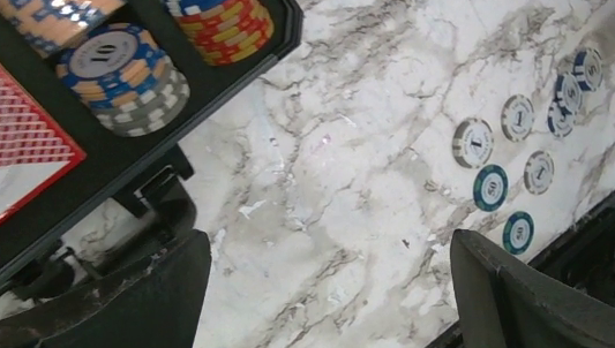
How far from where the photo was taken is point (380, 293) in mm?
366

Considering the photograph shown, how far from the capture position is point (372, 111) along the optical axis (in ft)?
1.122

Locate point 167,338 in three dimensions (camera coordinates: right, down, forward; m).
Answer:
(-0.031, 0.037, 0.116)

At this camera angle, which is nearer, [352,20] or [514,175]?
[352,20]

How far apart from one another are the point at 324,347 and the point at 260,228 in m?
0.103

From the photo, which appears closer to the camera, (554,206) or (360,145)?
(360,145)

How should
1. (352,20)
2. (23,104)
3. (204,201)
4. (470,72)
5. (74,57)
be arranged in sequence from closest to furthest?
(23,104)
(74,57)
(204,201)
(352,20)
(470,72)

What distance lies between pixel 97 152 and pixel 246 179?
10.4 centimetres

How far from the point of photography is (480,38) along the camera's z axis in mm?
383

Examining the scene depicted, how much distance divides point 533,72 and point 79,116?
362 mm

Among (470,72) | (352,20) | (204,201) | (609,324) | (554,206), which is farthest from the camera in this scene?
(554,206)

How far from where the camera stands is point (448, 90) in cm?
37.4

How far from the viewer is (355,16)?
0.327m

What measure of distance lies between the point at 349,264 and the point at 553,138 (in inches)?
9.46

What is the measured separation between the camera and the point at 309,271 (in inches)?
13.15

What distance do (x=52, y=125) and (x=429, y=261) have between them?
28.2 centimetres

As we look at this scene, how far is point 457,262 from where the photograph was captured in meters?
0.139

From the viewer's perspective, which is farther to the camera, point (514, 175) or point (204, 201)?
point (514, 175)

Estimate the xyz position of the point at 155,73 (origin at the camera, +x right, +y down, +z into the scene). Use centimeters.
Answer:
(-6.2, -4.1, 21.1)

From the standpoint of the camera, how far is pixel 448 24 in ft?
1.199

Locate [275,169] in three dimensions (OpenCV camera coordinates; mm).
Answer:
(-19, -2, 313)

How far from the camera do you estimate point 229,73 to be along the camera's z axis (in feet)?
0.784

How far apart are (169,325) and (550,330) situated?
0.082 metres
